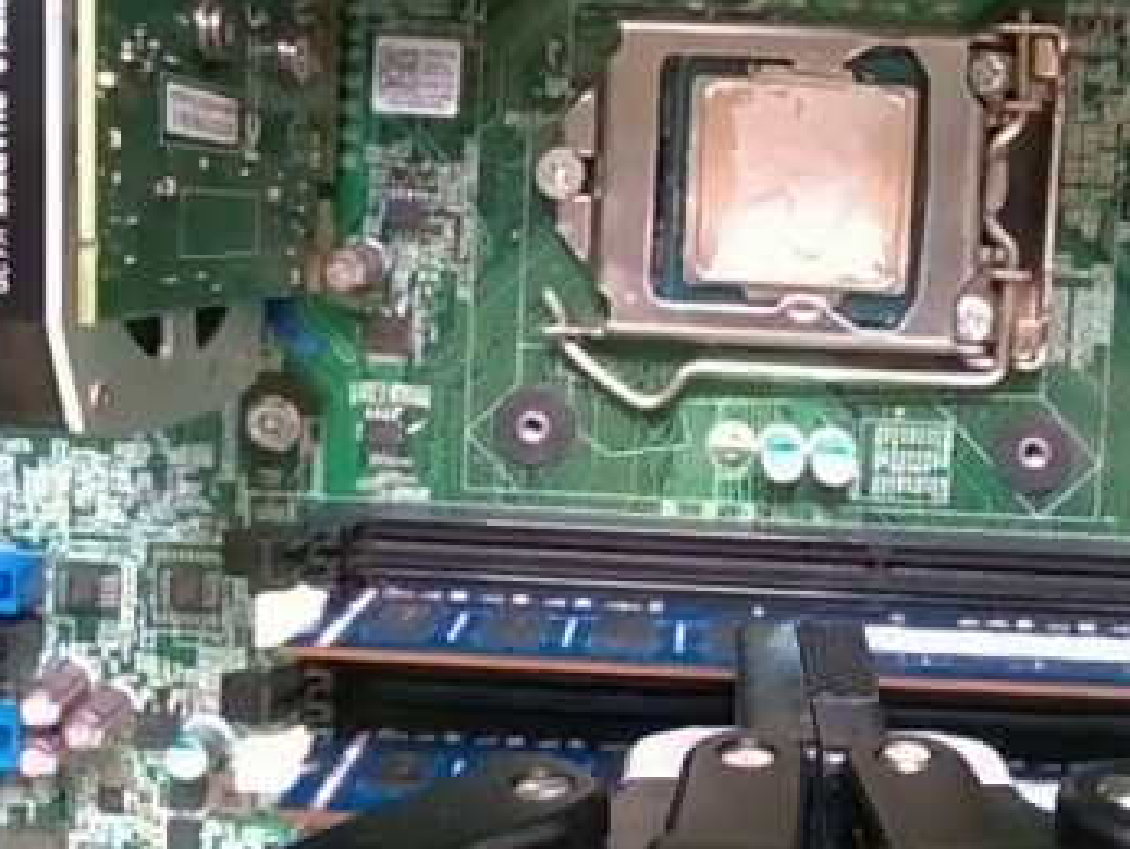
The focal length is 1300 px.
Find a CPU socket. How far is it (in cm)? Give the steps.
Pixel: (831, 194)
Opposite edges: (555, 211), (1049, 221)
Apparent size = sqrt((1049 - 555)^2 + (221 - 211)^2) = 494 px
True size ≈ 7.2 cm
Depth = focal length * true size / apparent size = 1300 * 7.2 / 494 = 18.9 cm
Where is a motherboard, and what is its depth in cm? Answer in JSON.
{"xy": [690, 27], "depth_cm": 18.6}
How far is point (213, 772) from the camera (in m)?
0.194
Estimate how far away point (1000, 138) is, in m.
0.187
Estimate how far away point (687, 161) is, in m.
0.187
